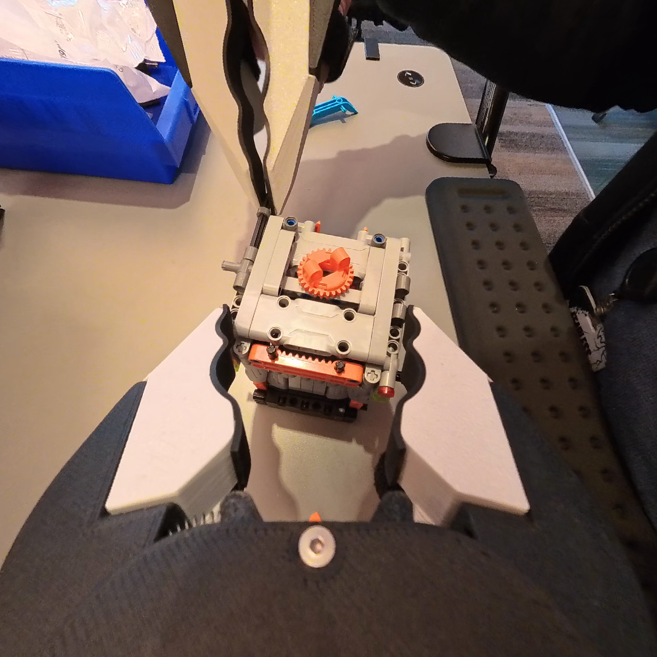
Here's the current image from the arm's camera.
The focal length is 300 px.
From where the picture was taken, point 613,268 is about 226mm away.
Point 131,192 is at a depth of 292mm.
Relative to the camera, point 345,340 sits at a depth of 138mm.
